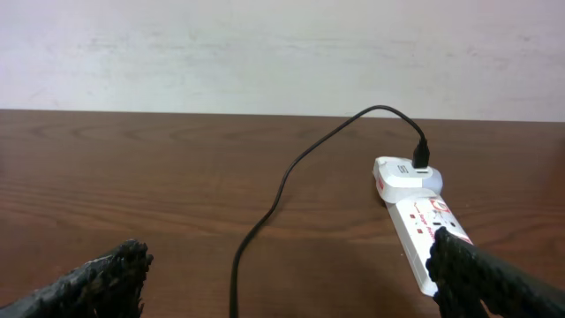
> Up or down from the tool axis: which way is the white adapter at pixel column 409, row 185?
Down.
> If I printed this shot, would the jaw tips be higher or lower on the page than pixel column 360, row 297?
Higher.
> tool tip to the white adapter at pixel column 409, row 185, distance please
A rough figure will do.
0.27 m.
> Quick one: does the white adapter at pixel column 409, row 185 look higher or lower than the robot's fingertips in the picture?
Higher.
